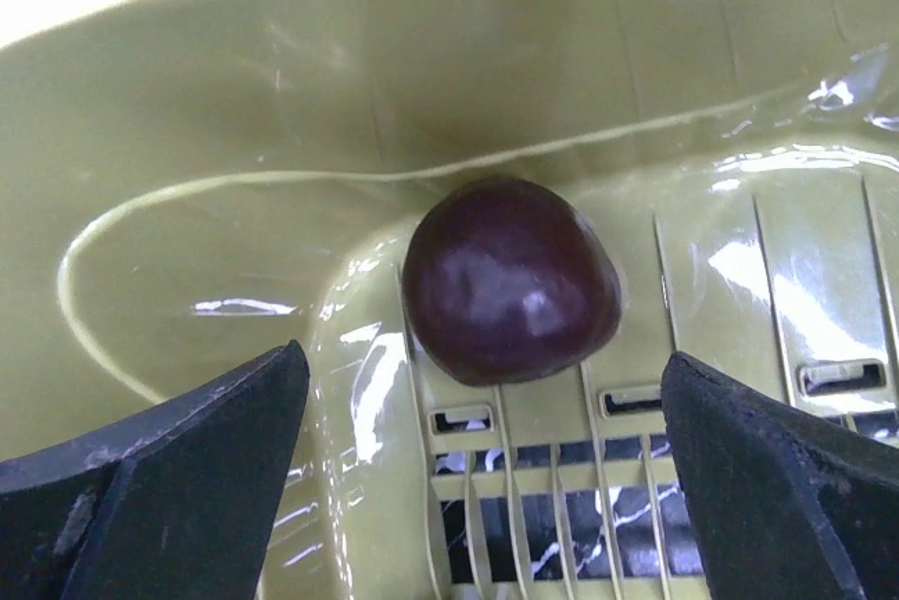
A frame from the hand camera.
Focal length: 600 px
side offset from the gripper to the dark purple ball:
7 mm to the right
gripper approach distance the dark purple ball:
22 mm
